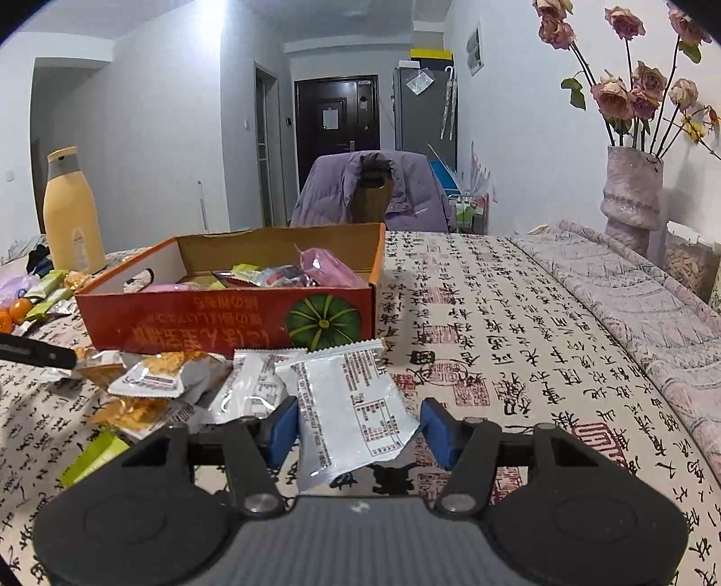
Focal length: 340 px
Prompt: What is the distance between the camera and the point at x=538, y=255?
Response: The camera is 50 cm from the point at x=538, y=255.

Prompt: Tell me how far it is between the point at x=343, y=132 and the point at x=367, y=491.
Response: I'd say 479 cm.

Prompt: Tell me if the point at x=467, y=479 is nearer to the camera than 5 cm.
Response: No

